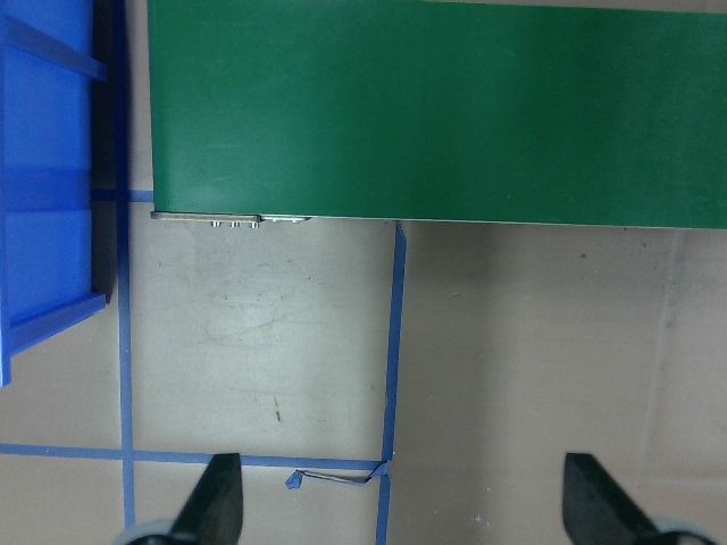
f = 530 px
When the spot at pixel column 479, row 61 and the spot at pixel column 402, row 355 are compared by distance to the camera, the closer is the spot at pixel column 479, row 61.
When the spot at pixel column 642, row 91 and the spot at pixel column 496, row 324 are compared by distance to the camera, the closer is the spot at pixel column 642, row 91.
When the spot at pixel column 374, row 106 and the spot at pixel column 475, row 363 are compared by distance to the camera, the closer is the spot at pixel column 374, row 106.
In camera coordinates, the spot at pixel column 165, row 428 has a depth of 48.2 centimeters.
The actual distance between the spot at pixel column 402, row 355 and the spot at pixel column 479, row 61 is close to 25.0 centimeters.
